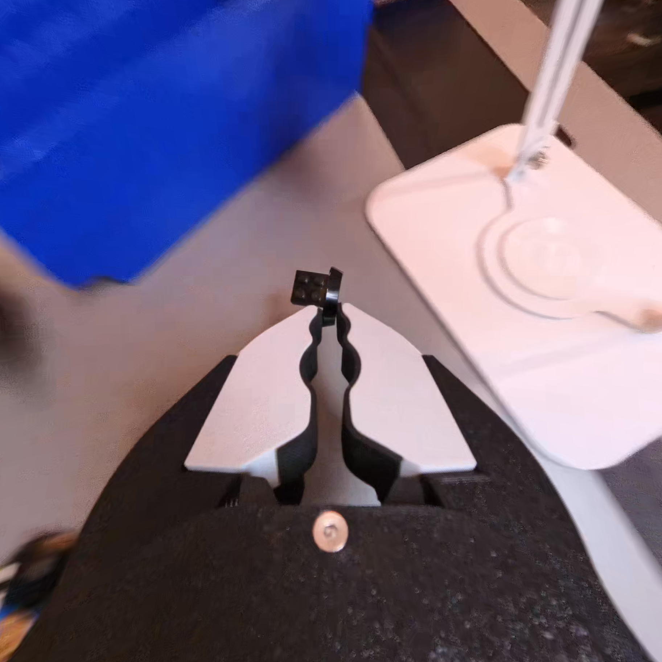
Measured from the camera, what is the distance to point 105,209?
168 millimetres

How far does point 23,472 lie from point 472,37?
20.14 inches

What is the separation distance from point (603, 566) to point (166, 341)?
11.10 inches

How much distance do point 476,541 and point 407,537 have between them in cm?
1.1

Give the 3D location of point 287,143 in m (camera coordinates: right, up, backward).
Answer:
(-0.037, 0.156, -0.241)

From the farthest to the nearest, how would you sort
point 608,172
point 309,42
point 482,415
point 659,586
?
point 608,172 > point 309,42 > point 659,586 > point 482,415

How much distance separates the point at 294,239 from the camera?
225 millimetres

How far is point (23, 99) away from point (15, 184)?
0.211 meters

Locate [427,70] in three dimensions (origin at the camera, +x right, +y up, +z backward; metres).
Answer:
(0.091, 0.246, -0.273)

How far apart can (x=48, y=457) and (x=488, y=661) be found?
25.1 centimetres

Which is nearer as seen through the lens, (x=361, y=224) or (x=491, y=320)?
(x=491, y=320)

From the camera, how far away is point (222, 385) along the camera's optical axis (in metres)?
0.084

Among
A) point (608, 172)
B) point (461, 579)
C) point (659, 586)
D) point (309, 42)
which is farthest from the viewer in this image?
point (608, 172)

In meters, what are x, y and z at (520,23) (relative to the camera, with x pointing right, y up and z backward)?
(0.188, 0.306, -0.285)

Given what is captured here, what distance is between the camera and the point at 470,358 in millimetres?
185

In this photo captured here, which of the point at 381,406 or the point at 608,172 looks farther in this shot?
the point at 608,172

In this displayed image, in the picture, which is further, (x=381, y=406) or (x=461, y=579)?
(x=381, y=406)

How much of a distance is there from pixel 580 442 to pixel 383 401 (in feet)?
0.518

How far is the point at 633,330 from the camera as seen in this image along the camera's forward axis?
0.182m

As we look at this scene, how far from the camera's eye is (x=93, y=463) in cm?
18.3

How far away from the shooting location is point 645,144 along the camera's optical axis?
230mm

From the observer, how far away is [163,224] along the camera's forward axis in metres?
0.205

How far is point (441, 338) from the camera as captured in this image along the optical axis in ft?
0.634
